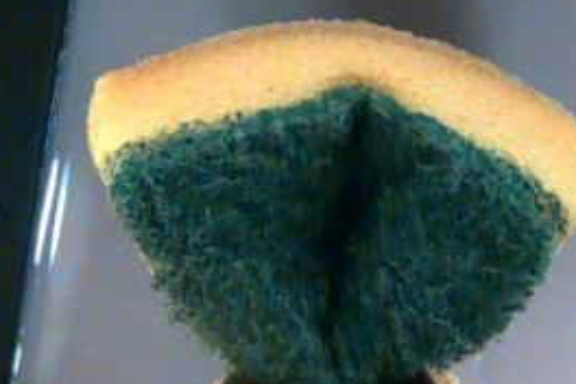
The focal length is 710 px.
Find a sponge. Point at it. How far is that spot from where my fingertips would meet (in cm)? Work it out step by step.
Where the fingertips would meet: pixel (324, 341), depth ~ 9.5 cm
Sponge: pixel (348, 175), depth ~ 7.9 cm
Ahead = object depth - fingertip depth = 7.9 - 9.5 = -1.6 cm
Right of the fingertips ~ 0.3 cm
Down from the fingertips ~ -2.4 cm
Straight-line distance = sqrt(ahead**2 + right**2 + down**2) = sqrt((-1.6)**2 + 0.3**2 + (-2.4)**2) = 2.9 cm
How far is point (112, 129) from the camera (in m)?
0.077
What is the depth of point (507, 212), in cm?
7.6
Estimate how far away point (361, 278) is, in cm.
7.7
